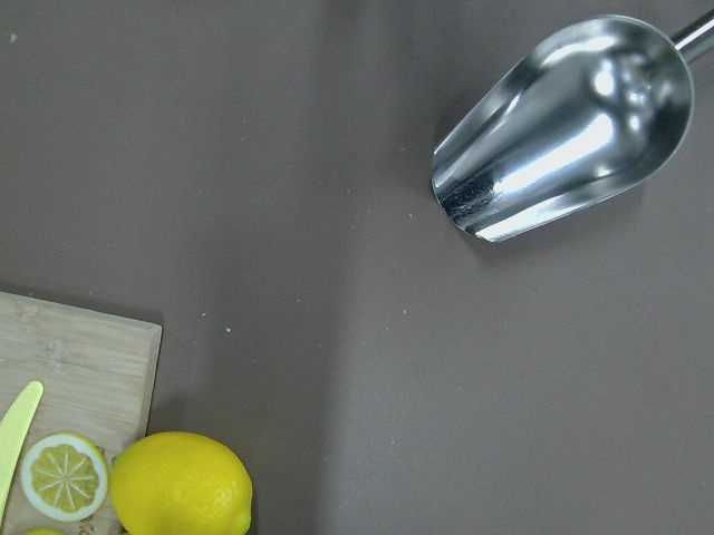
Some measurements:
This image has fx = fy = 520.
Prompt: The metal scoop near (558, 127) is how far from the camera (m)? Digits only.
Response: 0.299

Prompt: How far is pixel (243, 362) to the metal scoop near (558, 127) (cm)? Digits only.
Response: 24.5

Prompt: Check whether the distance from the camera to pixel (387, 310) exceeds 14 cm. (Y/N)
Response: Y.

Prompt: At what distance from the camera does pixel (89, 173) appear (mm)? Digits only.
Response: 350

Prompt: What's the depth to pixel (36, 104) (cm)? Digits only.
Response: 35.2

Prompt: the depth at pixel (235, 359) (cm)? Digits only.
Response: 34.5

